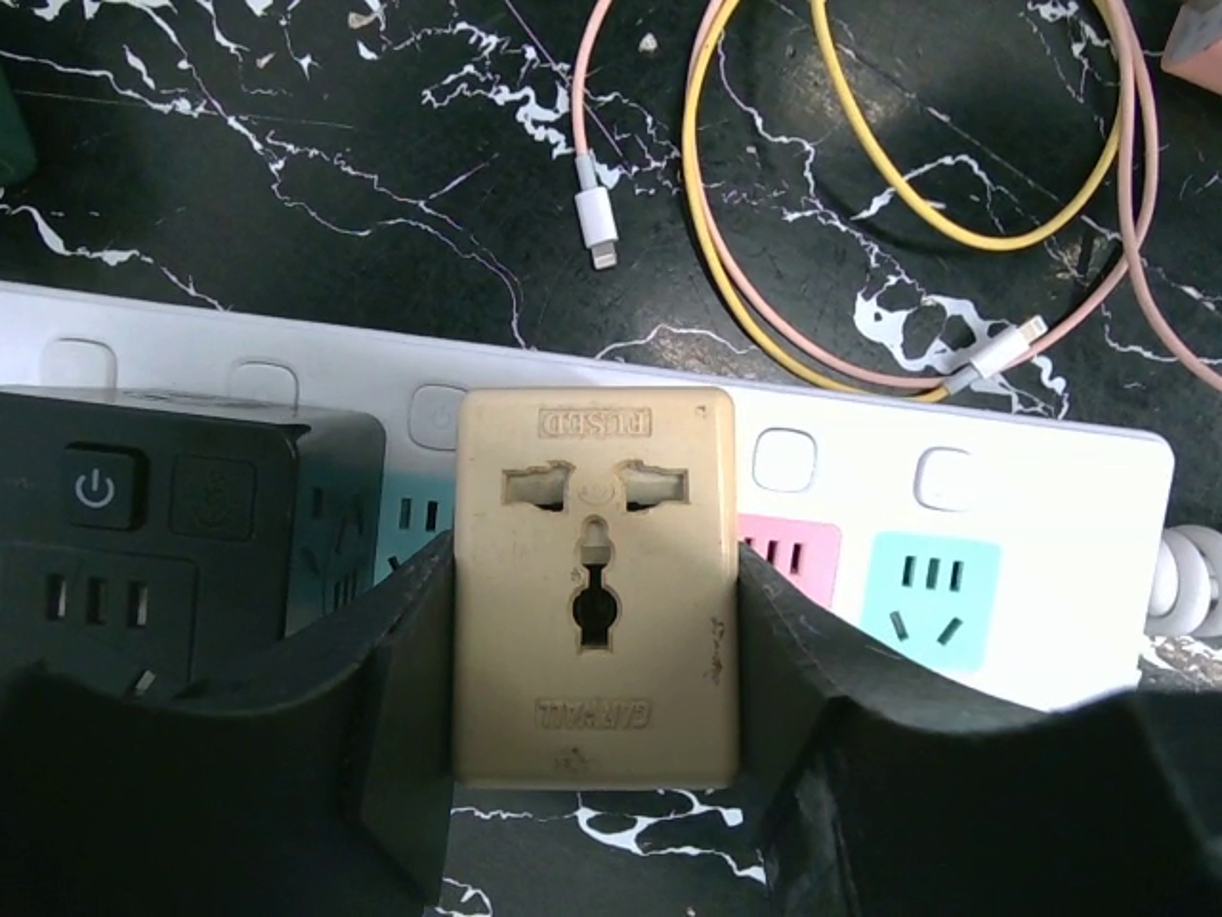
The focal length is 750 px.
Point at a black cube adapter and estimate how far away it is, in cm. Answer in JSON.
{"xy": [184, 526], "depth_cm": 11.7}
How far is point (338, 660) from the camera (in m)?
0.09
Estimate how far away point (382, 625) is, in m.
0.10
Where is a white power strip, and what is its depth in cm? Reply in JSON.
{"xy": [978, 539], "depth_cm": 18.7}
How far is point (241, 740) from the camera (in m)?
0.05
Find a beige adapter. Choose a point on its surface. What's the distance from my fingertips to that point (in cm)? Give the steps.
Where the fingertips would meet: at (604, 562), depth ≈ 14.9 cm
Beige adapter: at (596, 553), depth ≈ 12.3 cm
Forward = object depth - fingertip depth = 12.3 - 14.9 = -2.6 cm
Right of the fingertips ≈ -0.1 cm
Down from the fingertips ≈ -0.5 cm
Distance = √(forward² + right² + down²) = √((-2.6)² + (-0.1)² + (-0.5)²) = 2.6 cm
